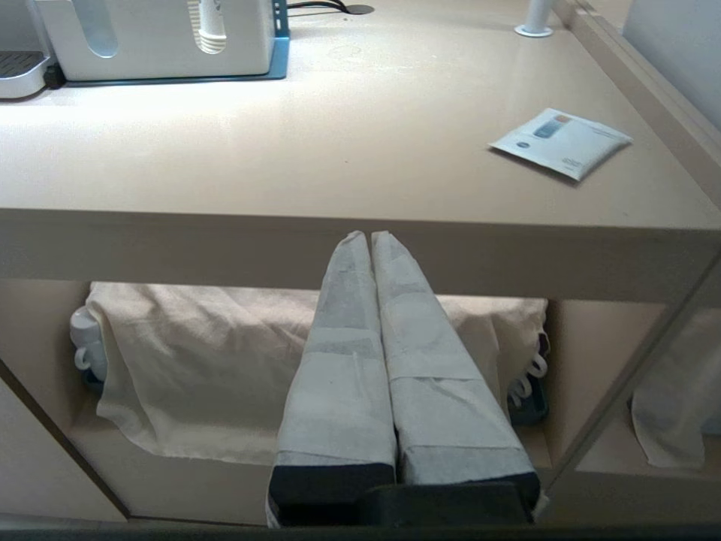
The spot at (125, 360) or the spot at (567, 78), farther from camera? The spot at (125, 360).
The spot at (670, 382) or the spot at (586, 282), farther from camera? The spot at (670, 382).
The spot at (185, 471) or the spot at (583, 418), farther from camera? The spot at (185, 471).
What's the distance to the spot at (697, 329) from the camera position (mm)? 759 mm.
Measure the spot at (125, 360) to the spot at (586, 282), straight line. Give it in mm. 684 mm.
